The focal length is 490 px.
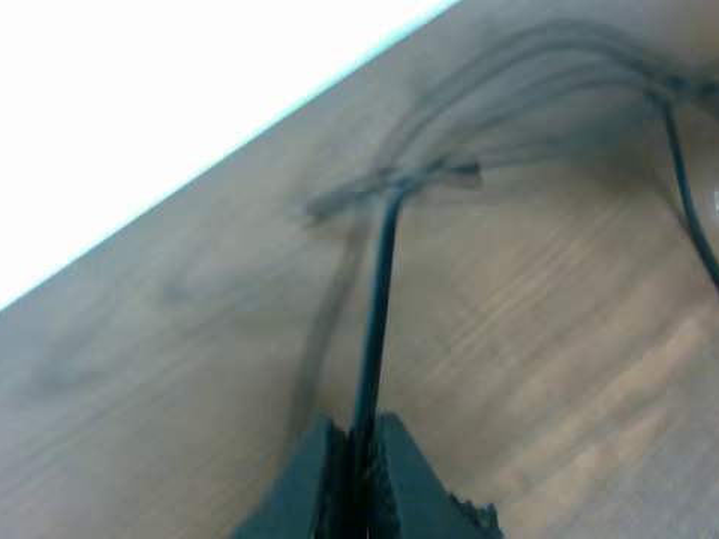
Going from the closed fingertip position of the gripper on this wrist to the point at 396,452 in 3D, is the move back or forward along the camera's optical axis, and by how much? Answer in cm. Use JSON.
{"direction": "back", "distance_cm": 1.9}

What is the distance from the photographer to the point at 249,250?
330 mm

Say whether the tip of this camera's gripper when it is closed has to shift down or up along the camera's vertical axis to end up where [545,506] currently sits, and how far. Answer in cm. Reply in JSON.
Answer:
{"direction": "down", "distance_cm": 6.4}

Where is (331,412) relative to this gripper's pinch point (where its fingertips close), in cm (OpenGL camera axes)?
(-1.3, -3.9, -15.2)

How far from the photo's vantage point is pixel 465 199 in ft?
1.023

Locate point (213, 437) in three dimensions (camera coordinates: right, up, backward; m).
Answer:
(-0.076, -0.088, -0.253)

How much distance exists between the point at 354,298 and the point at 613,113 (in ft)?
0.717

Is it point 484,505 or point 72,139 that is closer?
point 484,505

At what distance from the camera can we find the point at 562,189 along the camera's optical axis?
11.74 inches

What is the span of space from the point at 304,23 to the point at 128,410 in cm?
31.2

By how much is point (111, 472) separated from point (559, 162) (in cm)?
31.9

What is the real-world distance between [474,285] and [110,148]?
273 mm

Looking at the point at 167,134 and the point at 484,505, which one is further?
the point at 167,134

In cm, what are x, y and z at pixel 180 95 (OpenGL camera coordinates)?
(-13.3, 12.9, -35.9)

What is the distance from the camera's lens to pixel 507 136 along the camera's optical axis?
337 millimetres

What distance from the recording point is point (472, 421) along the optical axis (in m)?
0.228

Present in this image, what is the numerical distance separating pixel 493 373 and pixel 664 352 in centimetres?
7.9

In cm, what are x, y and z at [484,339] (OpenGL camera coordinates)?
(6.5, -3.6, -25.1)

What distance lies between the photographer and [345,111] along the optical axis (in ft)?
1.315

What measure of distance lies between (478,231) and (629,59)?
0.195 m

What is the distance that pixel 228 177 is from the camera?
38.5 centimetres

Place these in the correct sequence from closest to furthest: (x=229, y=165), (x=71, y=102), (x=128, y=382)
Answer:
(x=128, y=382), (x=71, y=102), (x=229, y=165)

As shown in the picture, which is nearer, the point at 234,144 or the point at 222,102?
the point at 222,102

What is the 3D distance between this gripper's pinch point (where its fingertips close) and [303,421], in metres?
0.161

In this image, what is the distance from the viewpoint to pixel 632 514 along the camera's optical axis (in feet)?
0.627

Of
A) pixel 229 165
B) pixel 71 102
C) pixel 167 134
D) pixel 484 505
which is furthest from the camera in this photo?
pixel 229 165

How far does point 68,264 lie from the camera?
367 mm
